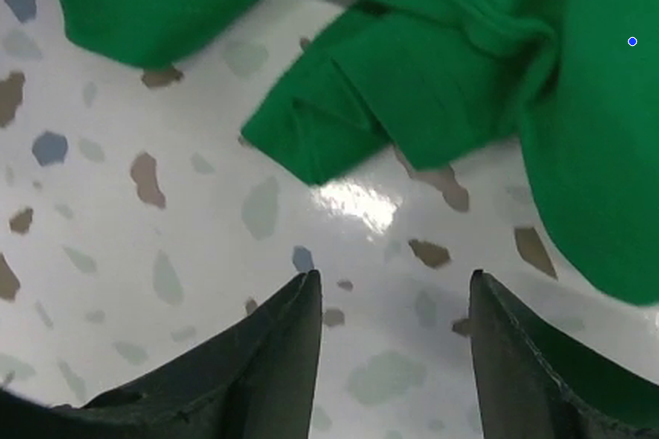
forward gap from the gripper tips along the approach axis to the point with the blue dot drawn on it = 1.1 inches
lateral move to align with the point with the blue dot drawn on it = right 2.0 inches
